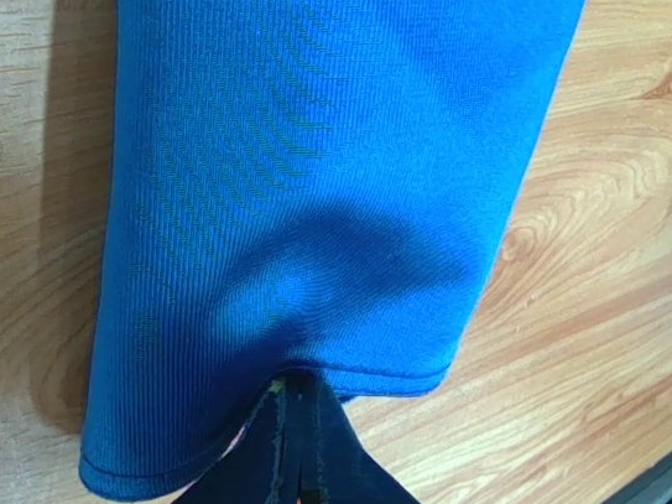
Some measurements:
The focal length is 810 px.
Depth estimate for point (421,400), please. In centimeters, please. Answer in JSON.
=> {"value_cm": 20.7}
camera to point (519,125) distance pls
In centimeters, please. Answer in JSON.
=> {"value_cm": 15.5}
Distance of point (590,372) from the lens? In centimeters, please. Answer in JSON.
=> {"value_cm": 27.8}
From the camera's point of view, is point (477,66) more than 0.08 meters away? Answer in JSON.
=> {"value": true}
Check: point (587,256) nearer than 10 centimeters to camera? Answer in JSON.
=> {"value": false}
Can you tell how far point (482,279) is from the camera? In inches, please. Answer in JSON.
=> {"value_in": 6.5}
